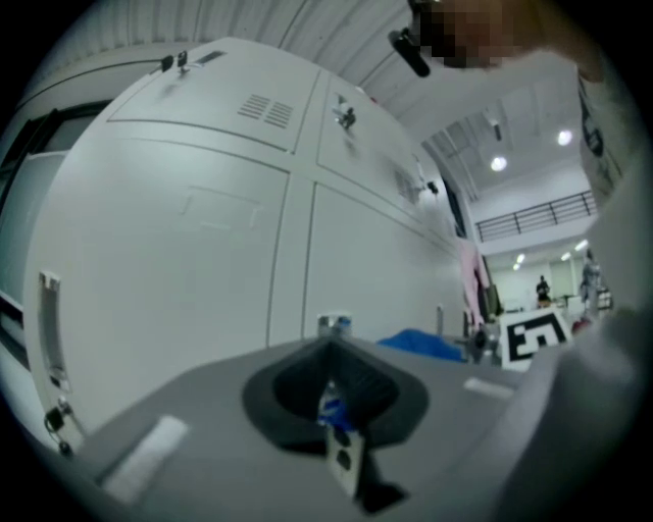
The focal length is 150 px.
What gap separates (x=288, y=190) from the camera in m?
0.148

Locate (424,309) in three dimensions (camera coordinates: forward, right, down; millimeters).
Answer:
(256, 185, 92)

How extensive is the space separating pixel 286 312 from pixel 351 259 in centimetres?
9.3

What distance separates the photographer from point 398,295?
0.703 feet

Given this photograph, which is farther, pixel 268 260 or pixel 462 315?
pixel 462 315

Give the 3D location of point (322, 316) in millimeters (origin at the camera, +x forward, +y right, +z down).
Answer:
(144, -4, 54)

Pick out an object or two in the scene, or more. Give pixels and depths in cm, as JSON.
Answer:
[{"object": "doors", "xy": [184, 255], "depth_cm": 9.2}, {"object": "cloth", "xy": [418, 344], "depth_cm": 13.4}]

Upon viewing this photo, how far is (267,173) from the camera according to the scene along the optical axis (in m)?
0.139

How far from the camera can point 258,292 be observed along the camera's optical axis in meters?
0.119

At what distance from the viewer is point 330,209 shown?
0.565ft

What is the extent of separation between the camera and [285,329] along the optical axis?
0.124m

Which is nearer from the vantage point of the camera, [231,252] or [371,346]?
[371,346]

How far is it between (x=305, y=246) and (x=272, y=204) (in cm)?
5.1

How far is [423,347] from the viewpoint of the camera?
13.1cm

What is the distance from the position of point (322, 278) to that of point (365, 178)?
0.573 ft

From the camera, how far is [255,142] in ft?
0.446

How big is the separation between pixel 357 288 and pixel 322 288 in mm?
46

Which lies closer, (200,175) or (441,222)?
(200,175)
